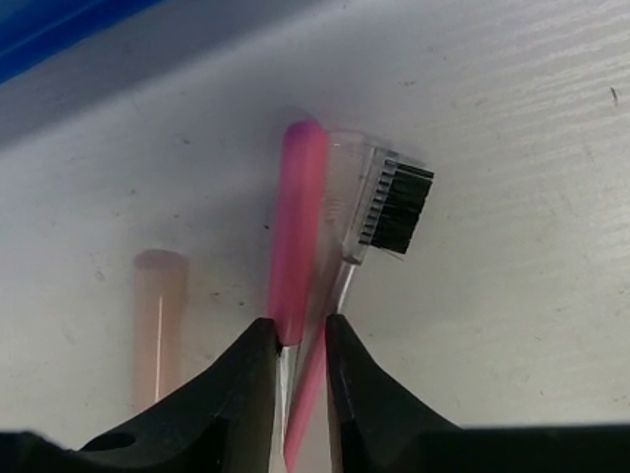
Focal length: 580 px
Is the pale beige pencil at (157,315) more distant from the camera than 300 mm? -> no
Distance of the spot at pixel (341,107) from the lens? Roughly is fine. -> About 135 mm from the camera.
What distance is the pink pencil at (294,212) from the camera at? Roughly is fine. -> The depth is 142 mm.
